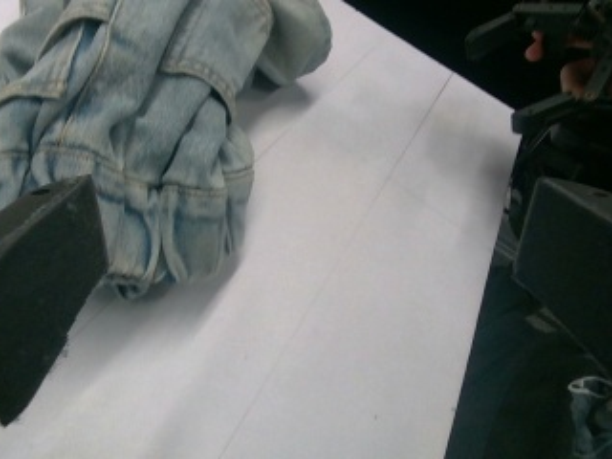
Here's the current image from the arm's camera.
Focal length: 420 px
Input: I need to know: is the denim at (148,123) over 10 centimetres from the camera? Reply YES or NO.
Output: YES
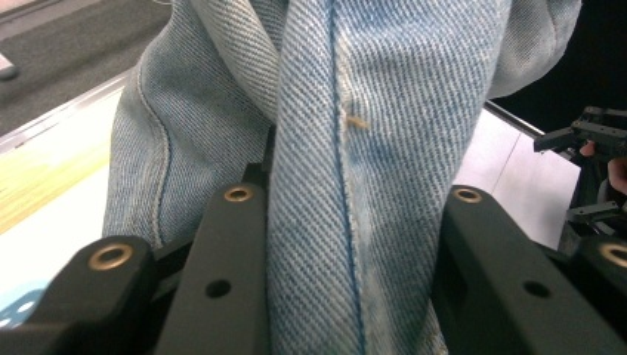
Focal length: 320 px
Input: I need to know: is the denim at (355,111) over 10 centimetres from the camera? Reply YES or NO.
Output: NO
